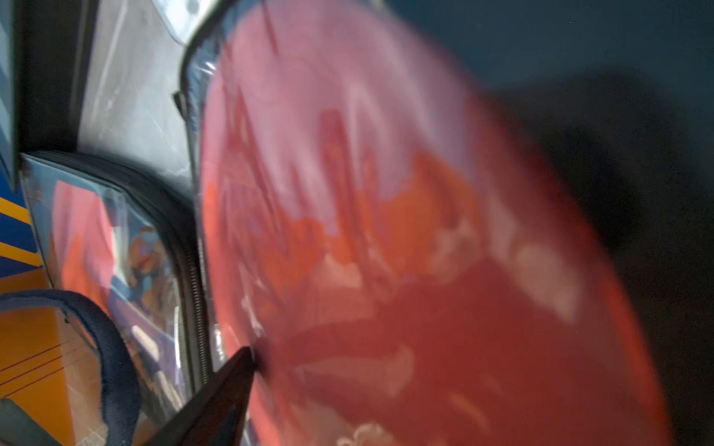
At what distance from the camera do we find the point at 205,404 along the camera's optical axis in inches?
2.66

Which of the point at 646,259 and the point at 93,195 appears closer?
the point at 646,259

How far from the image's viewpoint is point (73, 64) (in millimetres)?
198

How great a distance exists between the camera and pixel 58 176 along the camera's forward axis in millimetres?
219

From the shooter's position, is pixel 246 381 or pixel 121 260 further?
pixel 121 260

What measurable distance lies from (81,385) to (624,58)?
0.80 m

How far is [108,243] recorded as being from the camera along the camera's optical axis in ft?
0.62

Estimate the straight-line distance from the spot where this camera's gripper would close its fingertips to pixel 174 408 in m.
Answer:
0.15

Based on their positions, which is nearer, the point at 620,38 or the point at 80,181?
the point at 620,38

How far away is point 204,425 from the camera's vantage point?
65 mm

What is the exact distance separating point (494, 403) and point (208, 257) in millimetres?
123

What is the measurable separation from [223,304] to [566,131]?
0.14 metres

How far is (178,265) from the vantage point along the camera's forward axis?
0.474 ft

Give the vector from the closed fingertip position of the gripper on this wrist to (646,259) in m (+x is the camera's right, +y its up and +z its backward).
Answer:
(0.083, 0.040, 0.025)

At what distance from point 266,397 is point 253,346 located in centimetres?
2.0

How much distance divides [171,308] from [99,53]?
19.4 centimetres

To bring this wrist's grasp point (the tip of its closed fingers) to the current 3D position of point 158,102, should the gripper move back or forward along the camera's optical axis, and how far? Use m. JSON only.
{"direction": "forward", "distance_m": 0.071}

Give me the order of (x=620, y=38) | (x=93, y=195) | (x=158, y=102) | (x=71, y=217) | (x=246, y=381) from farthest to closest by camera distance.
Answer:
(x=71, y=217) → (x=93, y=195) → (x=158, y=102) → (x=246, y=381) → (x=620, y=38)

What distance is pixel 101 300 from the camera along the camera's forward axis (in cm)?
20.6

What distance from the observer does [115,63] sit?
0.600ft

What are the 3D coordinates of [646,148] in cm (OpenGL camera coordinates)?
(8.0, 1.7, -6.7)

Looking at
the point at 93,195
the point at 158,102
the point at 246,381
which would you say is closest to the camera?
the point at 246,381

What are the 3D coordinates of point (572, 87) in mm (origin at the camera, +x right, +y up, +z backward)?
(64, 35, -71)

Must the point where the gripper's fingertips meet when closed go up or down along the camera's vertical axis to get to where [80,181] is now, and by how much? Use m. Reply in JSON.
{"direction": "up", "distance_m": 0.078}

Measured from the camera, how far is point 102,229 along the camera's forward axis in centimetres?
19.2

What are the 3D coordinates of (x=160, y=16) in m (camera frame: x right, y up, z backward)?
(-0.113, 0.112, -0.148)

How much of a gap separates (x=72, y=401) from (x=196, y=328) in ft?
2.52
